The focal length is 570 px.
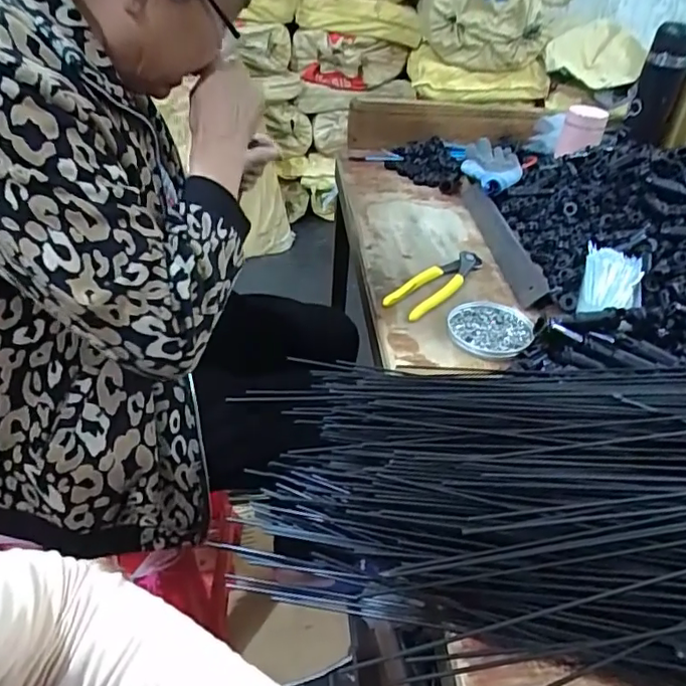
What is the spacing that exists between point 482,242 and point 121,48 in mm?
495

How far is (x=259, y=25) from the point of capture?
1.959 metres

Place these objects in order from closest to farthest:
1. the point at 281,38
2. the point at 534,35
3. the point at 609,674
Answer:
the point at 609,674 < the point at 534,35 < the point at 281,38

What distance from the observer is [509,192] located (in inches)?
33.34

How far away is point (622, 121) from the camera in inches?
39.28

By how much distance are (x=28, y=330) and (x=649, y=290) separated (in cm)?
66.3

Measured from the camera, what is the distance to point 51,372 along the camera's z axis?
0.588 m

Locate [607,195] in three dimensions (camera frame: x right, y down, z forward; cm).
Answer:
(35.5, -19.8, 77.2)

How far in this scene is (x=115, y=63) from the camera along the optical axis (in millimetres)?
568

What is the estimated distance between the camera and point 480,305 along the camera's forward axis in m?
0.642

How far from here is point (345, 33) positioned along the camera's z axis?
6.415ft

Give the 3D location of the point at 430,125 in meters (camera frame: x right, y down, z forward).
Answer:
(0.152, -0.381, 1.005)

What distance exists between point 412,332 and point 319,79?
5.911ft

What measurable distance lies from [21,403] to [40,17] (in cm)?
36.1

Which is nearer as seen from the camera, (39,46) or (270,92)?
(39,46)

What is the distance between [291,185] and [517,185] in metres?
1.479

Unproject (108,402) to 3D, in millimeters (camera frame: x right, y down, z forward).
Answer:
(-247, 63, 603)

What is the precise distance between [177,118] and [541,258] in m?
1.496

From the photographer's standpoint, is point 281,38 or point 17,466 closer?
point 17,466

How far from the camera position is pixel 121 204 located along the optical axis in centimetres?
48.8

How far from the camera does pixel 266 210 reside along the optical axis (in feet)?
6.647

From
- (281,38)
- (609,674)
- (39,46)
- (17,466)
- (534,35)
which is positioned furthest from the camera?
(281,38)

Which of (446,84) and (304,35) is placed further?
(304,35)
